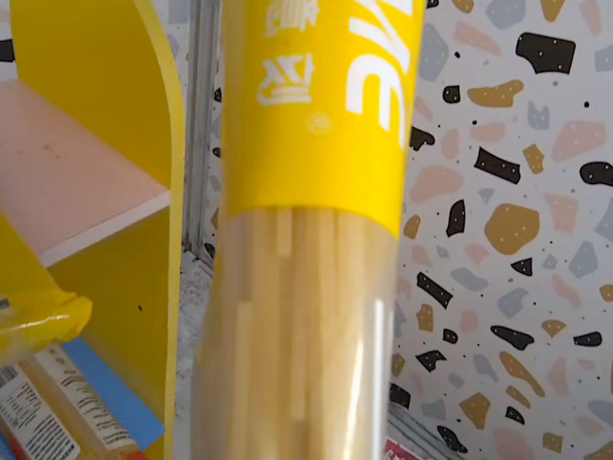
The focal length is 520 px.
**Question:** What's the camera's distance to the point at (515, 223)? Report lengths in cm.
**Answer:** 60.7 cm, roughly.

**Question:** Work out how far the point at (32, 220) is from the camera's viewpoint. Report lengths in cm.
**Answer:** Maybe 31.0 cm.

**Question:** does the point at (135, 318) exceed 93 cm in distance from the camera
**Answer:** no

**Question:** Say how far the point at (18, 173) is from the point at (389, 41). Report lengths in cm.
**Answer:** Approximately 33.3 cm.

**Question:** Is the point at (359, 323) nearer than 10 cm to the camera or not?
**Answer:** yes

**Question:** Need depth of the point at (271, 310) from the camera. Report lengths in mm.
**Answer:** Around 68 mm.

